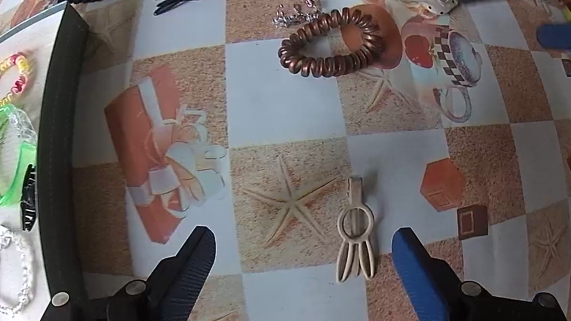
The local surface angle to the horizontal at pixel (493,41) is 0 deg.
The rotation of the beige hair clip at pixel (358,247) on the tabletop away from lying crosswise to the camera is 88 deg.
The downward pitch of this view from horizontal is 79 deg.
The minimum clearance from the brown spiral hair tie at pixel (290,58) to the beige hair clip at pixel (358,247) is 0.054 m.
